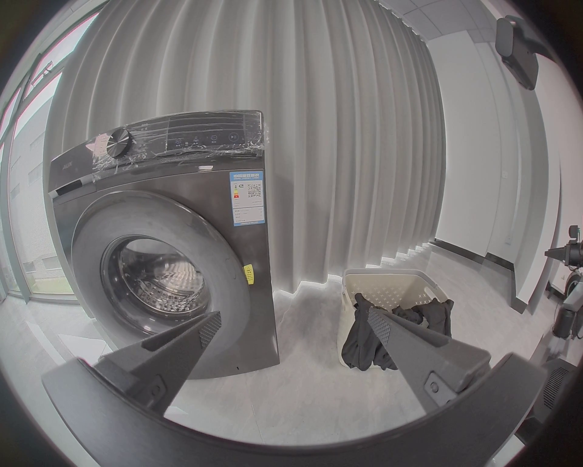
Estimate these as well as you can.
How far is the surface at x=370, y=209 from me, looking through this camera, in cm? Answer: About 102.7 cm.
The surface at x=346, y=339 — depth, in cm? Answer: About 41.9 cm.
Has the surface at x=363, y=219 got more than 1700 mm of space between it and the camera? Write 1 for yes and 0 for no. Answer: 0
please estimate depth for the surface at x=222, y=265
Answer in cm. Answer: About 30.2 cm.
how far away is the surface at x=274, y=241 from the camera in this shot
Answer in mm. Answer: About 892 mm.
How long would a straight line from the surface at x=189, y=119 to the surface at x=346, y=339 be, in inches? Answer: About 26.9 in.
